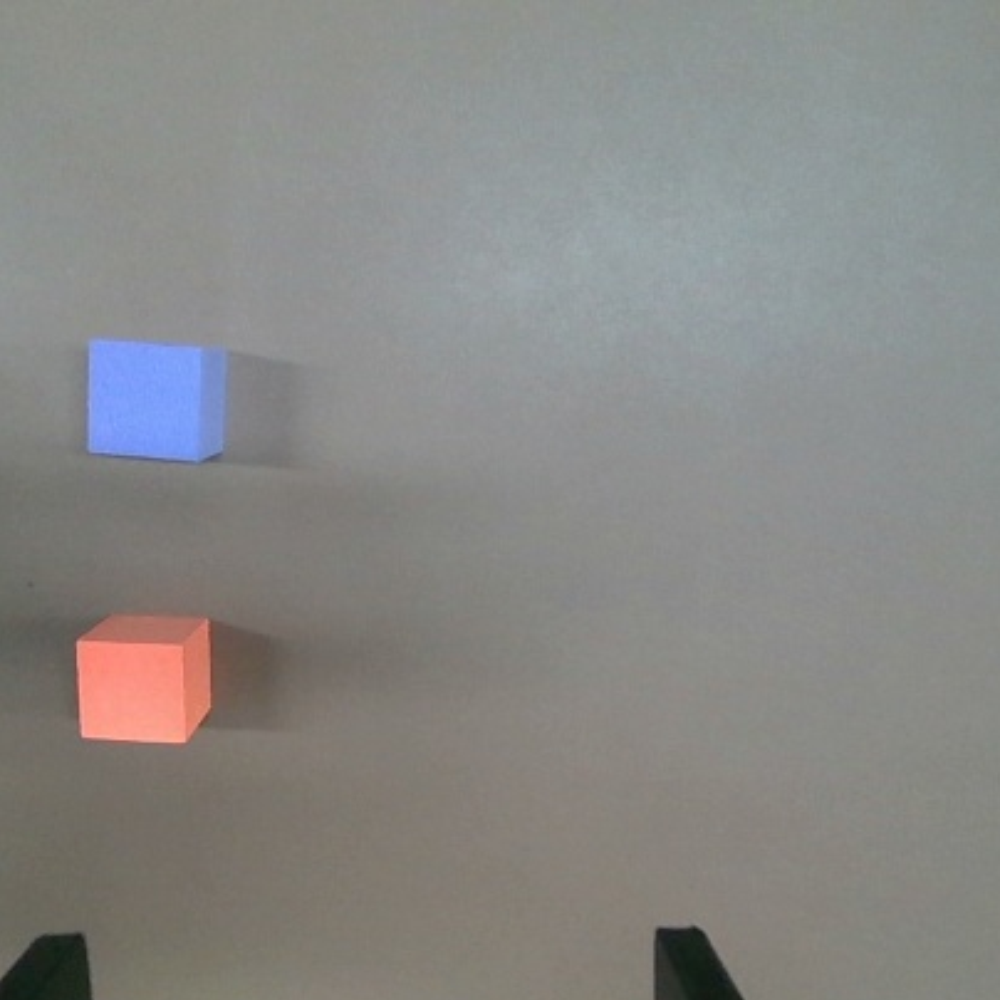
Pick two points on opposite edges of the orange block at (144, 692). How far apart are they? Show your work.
True span ~ 7.8 cm
Opposite edges: (144, 615), (144, 743)
Apparent span = 743 - 615 = 128 px
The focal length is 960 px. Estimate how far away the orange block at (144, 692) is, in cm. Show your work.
Distance = focal length * true span / apparent span = 960 * 7.8 / 128 = 58.5 cm
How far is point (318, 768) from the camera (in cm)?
62.0
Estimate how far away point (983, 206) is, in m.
0.524
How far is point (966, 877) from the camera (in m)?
0.625
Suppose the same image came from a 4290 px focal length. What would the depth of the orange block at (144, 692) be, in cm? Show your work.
Distance = focal length * true span / apparent span = 4290 * 7.8 / 128 = 261.4 cm
